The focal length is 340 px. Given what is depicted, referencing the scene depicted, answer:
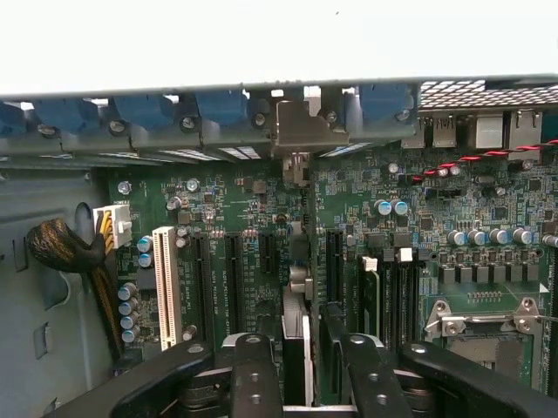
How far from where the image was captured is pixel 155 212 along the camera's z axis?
20.8cm

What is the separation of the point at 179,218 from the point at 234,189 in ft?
0.122

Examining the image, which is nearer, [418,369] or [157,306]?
[418,369]

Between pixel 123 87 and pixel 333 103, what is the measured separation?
5.8cm

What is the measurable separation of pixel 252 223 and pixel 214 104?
0.421ft

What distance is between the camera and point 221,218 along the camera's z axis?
0.209 meters

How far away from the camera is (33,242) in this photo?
142 millimetres

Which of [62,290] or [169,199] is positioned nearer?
[62,290]

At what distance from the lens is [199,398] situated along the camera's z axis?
0.304 feet

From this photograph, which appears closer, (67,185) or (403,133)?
(403,133)

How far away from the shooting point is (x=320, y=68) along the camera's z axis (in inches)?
2.21

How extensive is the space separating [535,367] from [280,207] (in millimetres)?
195

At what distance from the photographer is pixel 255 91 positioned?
0.311 ft

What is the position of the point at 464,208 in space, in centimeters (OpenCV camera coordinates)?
(11.4, -0.3, 20.9)

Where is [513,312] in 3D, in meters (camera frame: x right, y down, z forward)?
(0.150, 0.063, 0.216)

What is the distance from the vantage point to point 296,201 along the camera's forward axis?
209 millimetres

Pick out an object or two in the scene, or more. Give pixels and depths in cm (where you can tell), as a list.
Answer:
- gpu (297, 348)
- motherboard (227, 219): 20.9 cm

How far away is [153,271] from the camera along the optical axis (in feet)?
0.680
